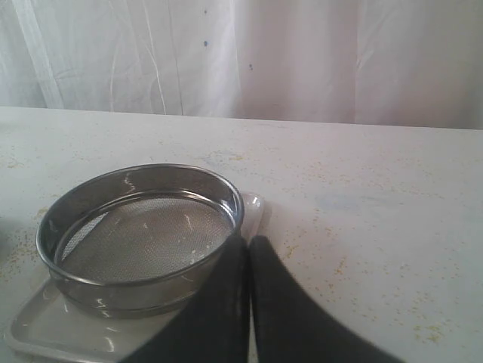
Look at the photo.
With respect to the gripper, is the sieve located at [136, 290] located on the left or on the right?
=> Left
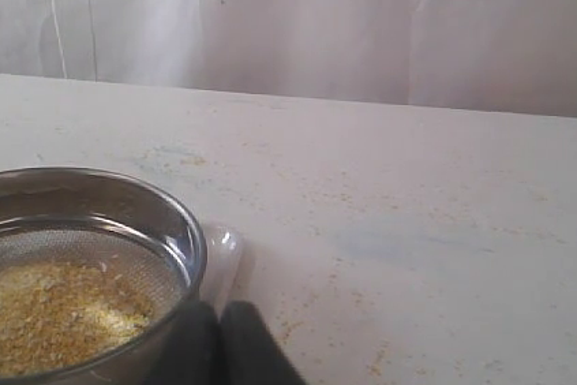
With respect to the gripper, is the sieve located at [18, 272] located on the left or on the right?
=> Left
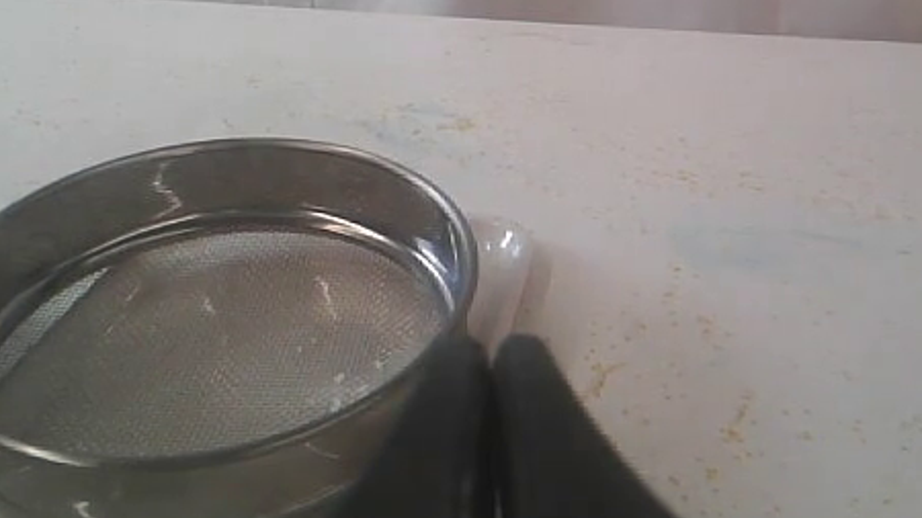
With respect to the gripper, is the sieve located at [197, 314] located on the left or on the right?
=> Left
